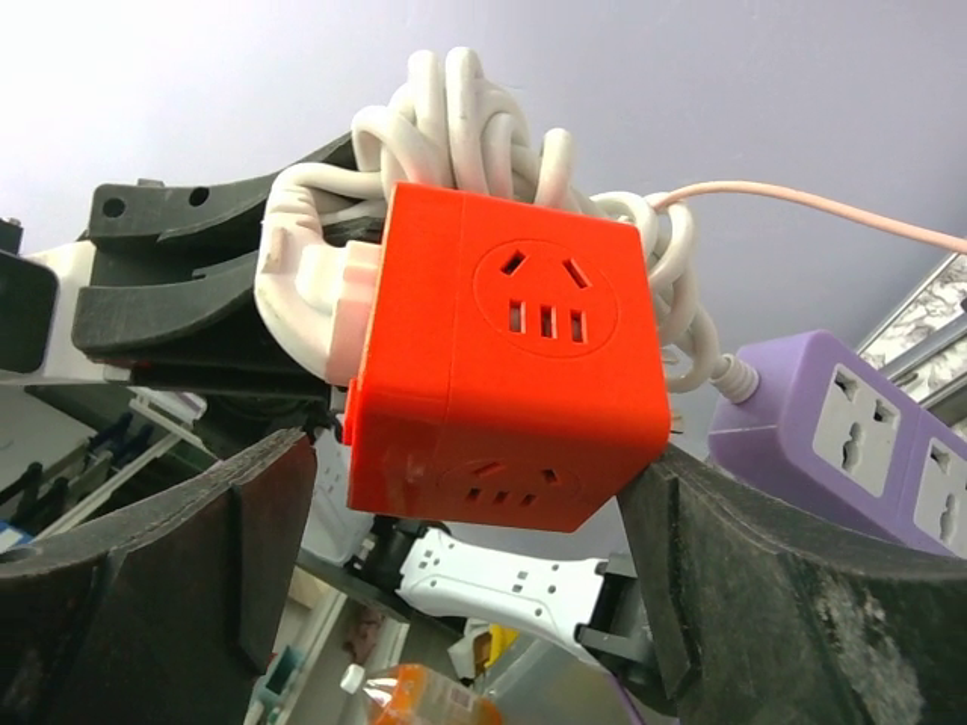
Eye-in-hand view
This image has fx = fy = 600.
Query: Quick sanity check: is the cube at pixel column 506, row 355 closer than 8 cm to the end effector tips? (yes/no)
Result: Yes
